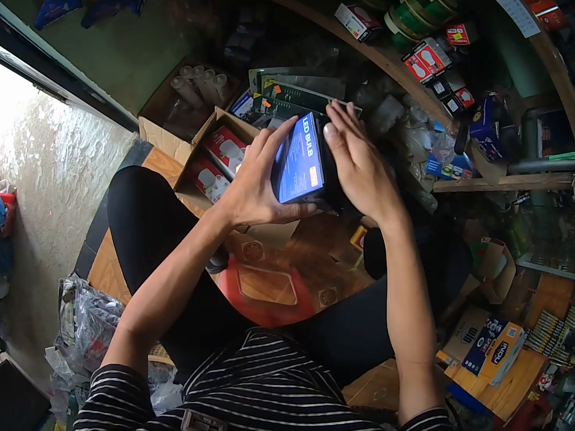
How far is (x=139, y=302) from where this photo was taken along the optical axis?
273mm

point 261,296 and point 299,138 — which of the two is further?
point 261,296

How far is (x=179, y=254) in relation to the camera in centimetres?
30.6

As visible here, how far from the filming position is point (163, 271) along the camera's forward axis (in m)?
0.29

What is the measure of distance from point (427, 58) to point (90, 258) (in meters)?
1.37

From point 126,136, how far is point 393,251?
44.16 inches

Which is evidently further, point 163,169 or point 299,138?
point 163,169

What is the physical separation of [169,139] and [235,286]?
0.50m

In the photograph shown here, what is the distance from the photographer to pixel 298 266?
99.3 cm

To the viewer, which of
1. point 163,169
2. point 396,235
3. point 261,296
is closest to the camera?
point 396,235

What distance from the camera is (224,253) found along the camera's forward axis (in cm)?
74.8

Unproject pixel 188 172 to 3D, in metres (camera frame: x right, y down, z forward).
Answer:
(-0.268, -0.121, 0.615)

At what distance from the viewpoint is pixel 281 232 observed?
28.19 inches

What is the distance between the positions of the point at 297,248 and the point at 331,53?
74.2cm

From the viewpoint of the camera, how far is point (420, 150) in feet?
2.57

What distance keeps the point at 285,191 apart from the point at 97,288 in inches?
41.52

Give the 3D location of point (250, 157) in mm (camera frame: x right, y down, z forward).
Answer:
(-50, -80, 322)

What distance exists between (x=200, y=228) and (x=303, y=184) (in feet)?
0.50

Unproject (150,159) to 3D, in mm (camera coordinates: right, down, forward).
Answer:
(-549, -233, 844)

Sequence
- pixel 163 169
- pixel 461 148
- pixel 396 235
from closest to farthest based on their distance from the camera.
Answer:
pixel 396 235 → pixel 461 148 → pixel 163 169

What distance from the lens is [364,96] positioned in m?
0.73

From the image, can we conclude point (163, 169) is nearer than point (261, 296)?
Yes

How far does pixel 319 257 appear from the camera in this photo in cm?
99.8
